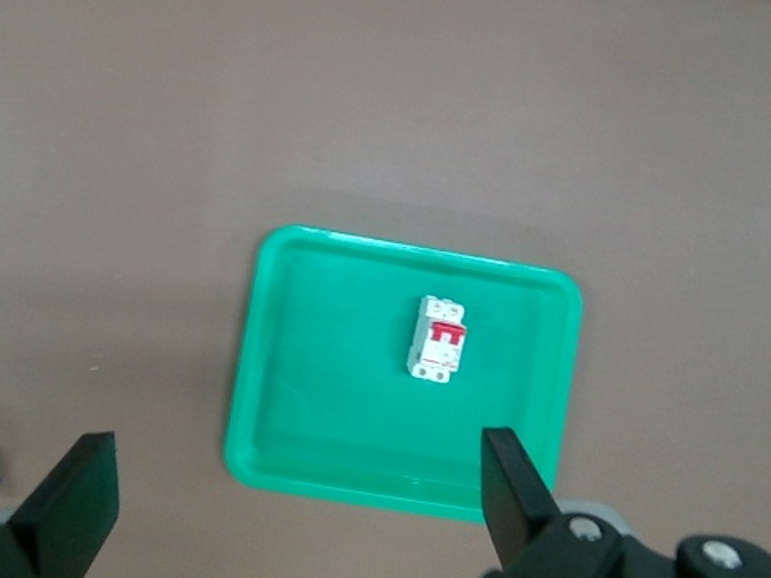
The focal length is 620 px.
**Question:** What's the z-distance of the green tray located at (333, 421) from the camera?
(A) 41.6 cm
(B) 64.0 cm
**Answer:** B

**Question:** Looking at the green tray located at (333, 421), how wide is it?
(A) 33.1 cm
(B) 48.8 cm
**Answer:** A

